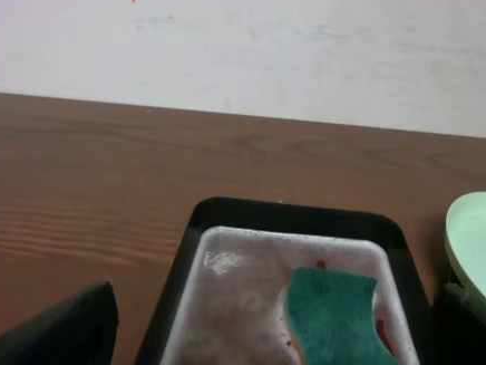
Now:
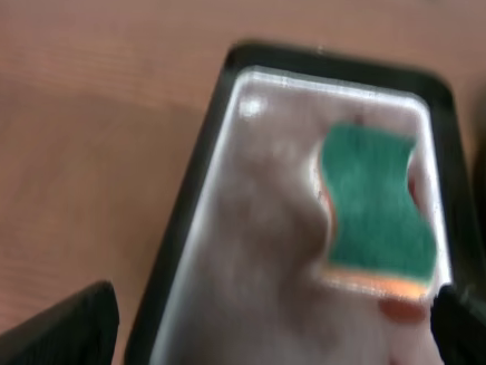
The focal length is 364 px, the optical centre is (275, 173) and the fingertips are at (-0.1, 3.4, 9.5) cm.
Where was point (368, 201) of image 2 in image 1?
[337, 347]
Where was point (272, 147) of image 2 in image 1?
[238, 299]
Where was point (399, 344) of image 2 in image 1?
out of view
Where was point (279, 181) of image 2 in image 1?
[245, 333]
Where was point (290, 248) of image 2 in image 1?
out of view
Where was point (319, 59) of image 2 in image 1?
[279, 211]
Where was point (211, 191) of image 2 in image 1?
[174, 350]
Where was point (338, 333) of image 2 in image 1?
out of view
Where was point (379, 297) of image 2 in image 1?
out of view
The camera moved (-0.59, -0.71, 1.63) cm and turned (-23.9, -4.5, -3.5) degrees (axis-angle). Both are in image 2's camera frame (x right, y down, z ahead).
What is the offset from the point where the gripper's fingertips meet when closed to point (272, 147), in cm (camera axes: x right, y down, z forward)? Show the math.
In image 1: (238, 299)
Lens distortion: small
With the camera's turn undone = (238, 299) rotated by (23.9, 4.5, 3.5) degrees = (266, 141)
Disparity in x = 266 - 272 = -6 px, too small to triangulate
Estimated depth ~ 28.3 cm
Right of the camera = (x - centre x) * depth / focal length = (272 - 275) * 28.3 / 364 = -0.2 cm
Down from the camera = (y - centre y) * depth / focal length = (147 - 173) * 28.3 / 364 = -2.0 cm
Offset = (right, down, depth) - fingertips = (-0.2, -2.0, 28.3) - (-0.1, 3.4, 9.5) = (-0.1, -5.4, 18.8) cm
Would closing now pinch that exact spot? no
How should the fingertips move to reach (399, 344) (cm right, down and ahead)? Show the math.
In image 1: out of view, so can't triangulate
Estimated depth ~ 21.3 cm
Right of the camera = (x - centre x) * depth / focal length = (399 - 275) * 21.3 / 364 = 7.3 cm
Down from the camera = (y - centre y) * depth / focal length = (344 - 173) * 21.3 / 364 = 10.0 cm
Offset = (right, down, depth) - fingertips = (7.3, 10.0, 21.3) - (-0.1, 3.4, 9.5) = (7.4, 6.6, 11.8) cm
Would closing now pinch that exact spot? no
